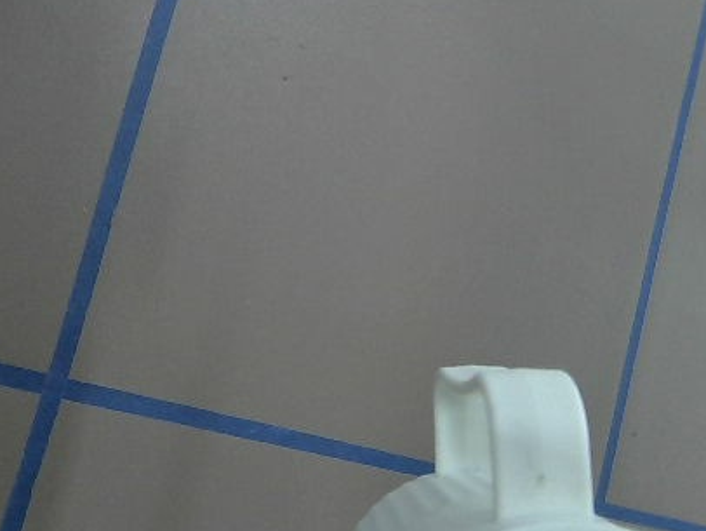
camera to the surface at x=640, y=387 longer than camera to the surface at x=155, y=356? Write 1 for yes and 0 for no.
1
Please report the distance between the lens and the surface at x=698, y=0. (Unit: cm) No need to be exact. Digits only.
63
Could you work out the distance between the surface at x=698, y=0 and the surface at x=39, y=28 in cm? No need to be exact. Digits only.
50
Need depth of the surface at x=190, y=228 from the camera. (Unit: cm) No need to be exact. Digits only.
41
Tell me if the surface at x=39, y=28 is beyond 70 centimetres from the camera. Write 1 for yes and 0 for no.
0
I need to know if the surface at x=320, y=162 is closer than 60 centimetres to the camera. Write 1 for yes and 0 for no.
1
